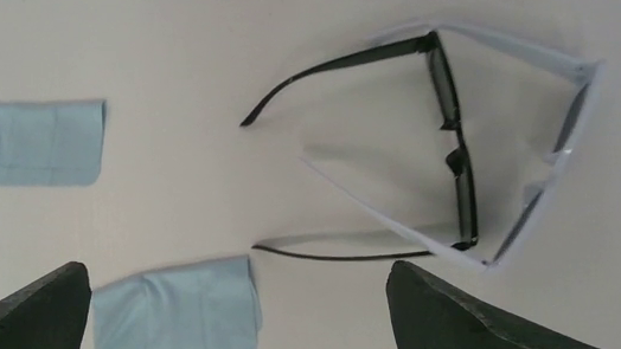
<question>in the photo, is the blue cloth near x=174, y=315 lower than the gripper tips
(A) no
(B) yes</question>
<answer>(B)</answer>
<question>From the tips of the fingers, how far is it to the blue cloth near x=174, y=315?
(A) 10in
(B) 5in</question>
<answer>(A)</answer>
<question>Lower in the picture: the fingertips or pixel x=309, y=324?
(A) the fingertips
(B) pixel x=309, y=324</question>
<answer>(B)</answer>
